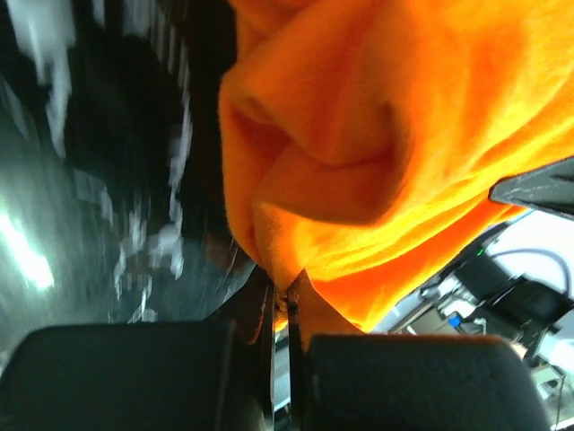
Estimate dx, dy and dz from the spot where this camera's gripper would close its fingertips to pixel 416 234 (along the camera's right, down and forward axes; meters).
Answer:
(0.061, -0.012, 0.011)

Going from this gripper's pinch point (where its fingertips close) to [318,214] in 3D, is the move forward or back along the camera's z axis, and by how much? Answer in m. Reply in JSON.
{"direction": "back", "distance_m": 0.051}

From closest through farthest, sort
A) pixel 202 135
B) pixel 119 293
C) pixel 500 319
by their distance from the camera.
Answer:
1. pixel 202 135
2. pixel 119 293
3. pixel 500 319

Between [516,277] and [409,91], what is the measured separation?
50.9 cm

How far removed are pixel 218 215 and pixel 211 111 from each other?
4.1cm

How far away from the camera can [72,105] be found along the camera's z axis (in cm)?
6.5

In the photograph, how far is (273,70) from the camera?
0.254 feet

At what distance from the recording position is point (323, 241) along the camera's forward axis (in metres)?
0.120

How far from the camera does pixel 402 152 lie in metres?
0.088

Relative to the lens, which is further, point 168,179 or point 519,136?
point 519,136

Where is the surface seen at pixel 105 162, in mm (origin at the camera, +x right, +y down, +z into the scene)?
(-41, -13, 78)

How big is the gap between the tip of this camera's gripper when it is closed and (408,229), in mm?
56

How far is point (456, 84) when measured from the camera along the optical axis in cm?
8.7

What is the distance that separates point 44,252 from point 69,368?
7.0cm

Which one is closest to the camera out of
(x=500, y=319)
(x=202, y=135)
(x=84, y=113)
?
(x=84, y=113)

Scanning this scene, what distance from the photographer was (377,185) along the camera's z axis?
0.309 feet

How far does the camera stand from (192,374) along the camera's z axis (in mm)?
32

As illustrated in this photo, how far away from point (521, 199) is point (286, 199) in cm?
18.9

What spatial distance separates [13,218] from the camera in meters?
0.076

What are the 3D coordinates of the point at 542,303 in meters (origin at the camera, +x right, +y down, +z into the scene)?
(0.325, 0.108, 0.442)

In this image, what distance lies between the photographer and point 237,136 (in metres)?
0.088

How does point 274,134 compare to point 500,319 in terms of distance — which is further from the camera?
point 500,319

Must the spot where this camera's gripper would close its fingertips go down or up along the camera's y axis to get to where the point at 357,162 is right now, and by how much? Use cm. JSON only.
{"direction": "up", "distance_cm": 3.4}

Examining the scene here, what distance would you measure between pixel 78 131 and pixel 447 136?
0.287ft

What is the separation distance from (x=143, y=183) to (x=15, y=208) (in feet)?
0.088

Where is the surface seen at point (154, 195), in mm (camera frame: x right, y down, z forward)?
(-36, -6, 94)

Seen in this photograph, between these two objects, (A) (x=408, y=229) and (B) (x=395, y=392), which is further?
(A) (x=408, y=229)
